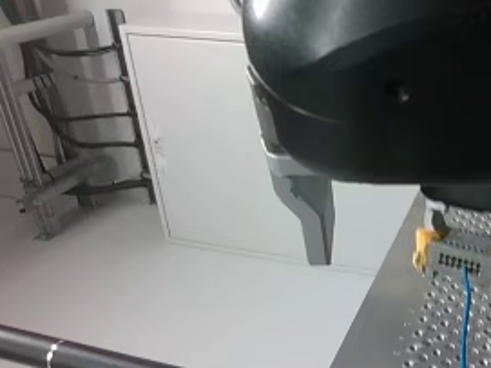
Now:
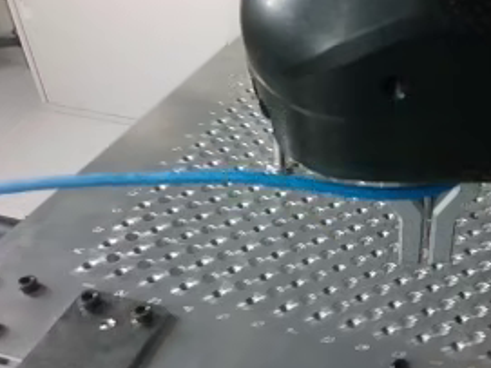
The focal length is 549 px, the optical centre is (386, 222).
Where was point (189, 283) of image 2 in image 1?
out of view
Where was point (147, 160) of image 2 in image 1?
[390, 338]
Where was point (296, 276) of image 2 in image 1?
out of view
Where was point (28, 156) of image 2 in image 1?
[157, 288]
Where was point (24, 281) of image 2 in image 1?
out of view
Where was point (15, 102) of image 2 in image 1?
[142, 237]
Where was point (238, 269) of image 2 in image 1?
out of view
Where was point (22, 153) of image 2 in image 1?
[152, 285]
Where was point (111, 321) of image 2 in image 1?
out of view
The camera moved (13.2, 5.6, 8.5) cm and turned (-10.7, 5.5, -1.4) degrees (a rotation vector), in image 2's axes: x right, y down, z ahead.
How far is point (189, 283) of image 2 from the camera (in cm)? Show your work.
Same point in image 1: out of view, so can't triangulate
Depth ≈ 32.1 cm
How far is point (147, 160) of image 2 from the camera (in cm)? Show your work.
Same point in image 1: (390, 338)
Lens distortion: small
Without the rotation = (390, 338) rotated by (10.7, -5.5, 1.4) degrees = (336, 233)
Disparity in x = 336 − 147 = 189 px
Pixels from centre = 336 − 386 = -50 px
Depth = (focal length × move right − pixels from centre × move ahead) ÷ disparity = (549 × 13.2 − (-50) × 8.5) ÷ 189 = (7246.8 − (-425)) ÷ 189 = 7671.8 ÷ 189 = 40.6 cm
